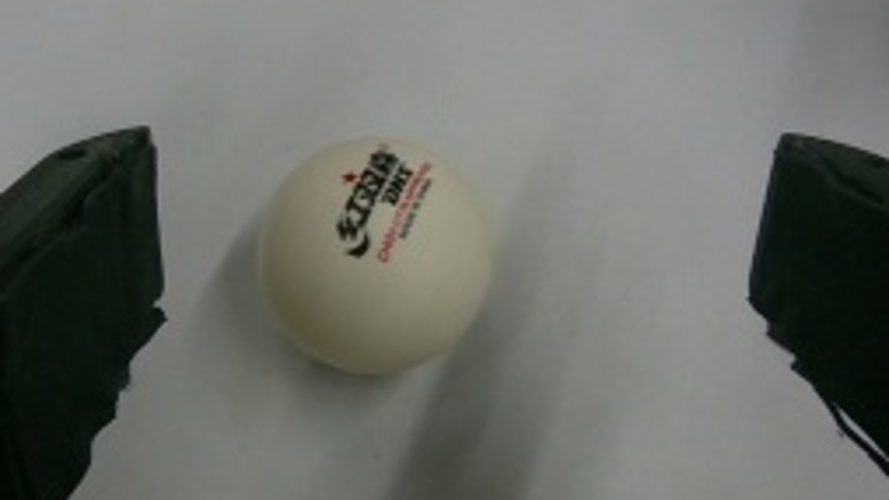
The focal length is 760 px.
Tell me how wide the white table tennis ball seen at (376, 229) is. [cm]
4 centimetres
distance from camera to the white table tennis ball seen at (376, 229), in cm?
11 centimetres
